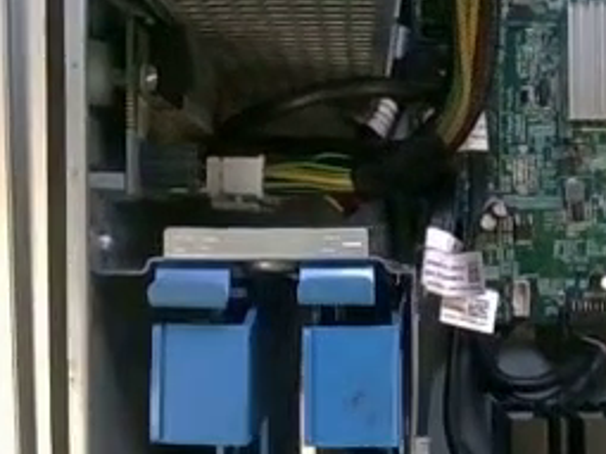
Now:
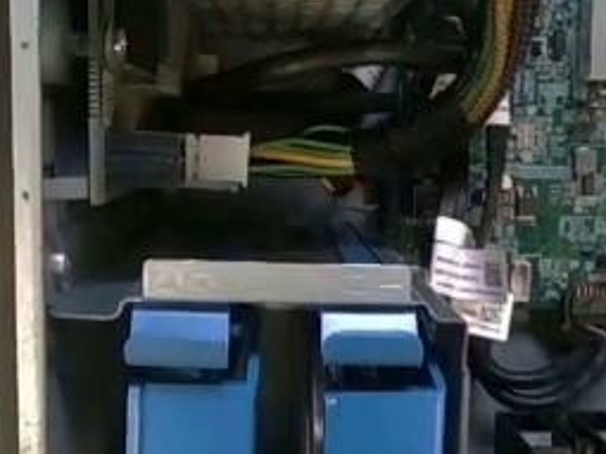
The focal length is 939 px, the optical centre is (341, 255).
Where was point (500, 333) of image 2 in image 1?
[487, 328]
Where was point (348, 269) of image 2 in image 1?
[321, 233]
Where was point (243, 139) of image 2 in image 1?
[258, 159]
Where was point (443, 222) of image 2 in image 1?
[432, 231]
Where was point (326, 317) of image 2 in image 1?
[304, 269]
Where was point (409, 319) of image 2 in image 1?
[368, 270]
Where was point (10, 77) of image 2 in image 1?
[64, 97]
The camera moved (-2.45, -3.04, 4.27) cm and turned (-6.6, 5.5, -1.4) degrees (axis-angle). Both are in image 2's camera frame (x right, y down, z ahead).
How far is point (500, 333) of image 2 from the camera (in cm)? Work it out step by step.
In image 1: (487, 328)
Lens distortion: small
With the camera's turn undone = (487, 328) rotated by (6.6, -5.5, 1.4) degrees = (395, 222)
Disparity in y = 222 - 333 = -111 px
Pixels from centre = 222 - 255 = -33 px
Depth = (focal length * move down - pixels from centre * move ahead) / disparity = (939 * (-3.04) - (-33) * 4.27) / (-111) = (-2854.56 - (-140.91)) / (-111) = -2713.65 / (-111) = 24.4 cm
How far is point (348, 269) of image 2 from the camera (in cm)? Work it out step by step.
In image 1: (321, 233)
Lens distortion: small
With the camera's turn undone = (321, 233) rotated by (6.6, -5.5, 1.4) degrees = (232, 122)
Disparity in y = 122 - 269 = -147 px
Pixels from centre = 122 - 255 = -133 px
Depth = (focal length * move down - pixels from centre * move ahead) / disparity = (939 * (-3.04) - (-133) * 4.27) / (-147) = (-2854.56 - (-567.91)) / (-147) = -2286.65 / (-147) = 15.6 cm
